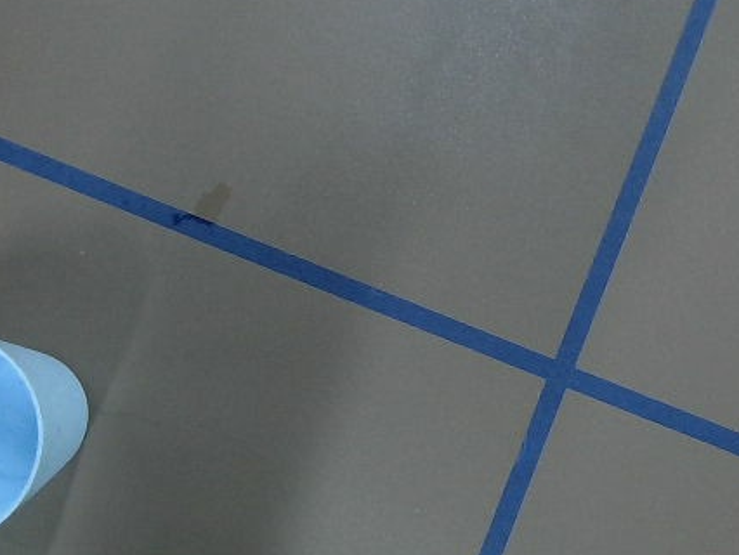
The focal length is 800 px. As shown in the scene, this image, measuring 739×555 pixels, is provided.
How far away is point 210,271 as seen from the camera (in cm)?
36.8

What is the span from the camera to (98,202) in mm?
369

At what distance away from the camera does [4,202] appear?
1.205ft

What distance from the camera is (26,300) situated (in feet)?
1.196

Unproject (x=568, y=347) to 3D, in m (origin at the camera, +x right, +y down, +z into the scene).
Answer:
(0.092, 0.033, 0.371)

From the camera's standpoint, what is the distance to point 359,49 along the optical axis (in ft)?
1.238

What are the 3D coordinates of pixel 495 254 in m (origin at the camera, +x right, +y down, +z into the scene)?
(0.059, -0.011, 0.372)

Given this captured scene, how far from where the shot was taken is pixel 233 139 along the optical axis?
14.66 inches

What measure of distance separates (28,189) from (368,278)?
0.161 metres

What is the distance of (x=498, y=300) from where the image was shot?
37.1 cm

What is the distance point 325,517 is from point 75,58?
9.50 inches

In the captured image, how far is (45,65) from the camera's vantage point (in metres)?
0.373

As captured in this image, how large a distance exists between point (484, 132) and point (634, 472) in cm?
17.2

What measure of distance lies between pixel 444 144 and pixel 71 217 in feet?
0.575

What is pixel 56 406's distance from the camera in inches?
12.11

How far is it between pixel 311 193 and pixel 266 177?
22 mm

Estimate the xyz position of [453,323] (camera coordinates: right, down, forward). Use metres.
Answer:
(0.039, 0.021, 0.370)

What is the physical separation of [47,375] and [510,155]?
0.736ft
